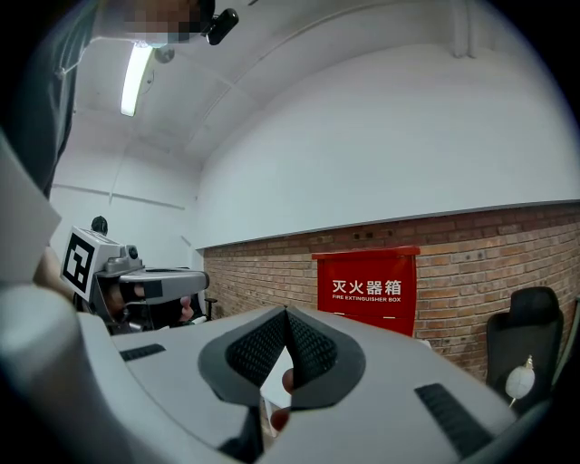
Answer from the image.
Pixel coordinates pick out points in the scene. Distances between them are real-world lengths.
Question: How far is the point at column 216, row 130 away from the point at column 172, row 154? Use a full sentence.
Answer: Between the point at column 216, row 130 and the point at column 172, row 154, the distance is 109.8 centimetres.

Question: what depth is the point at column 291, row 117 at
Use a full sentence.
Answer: The camera's distance to the point at column 291, row 117 comes out to 101.6 centimetres.

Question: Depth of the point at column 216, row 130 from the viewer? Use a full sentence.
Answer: The z-distance from the camera to the point at column 216, row 130 is 159.9 centimetres.

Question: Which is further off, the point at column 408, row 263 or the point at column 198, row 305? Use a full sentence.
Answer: In terms of distance to the camera, between the point at column 408, row 263 and the point at column 198, row 305 the larger belongs to the point at column 198, row 305.

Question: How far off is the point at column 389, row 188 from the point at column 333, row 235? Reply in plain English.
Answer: Straight-line distance, the point at column 333, row 235 to the point at column 389, row 188: 43.4 centimetres.

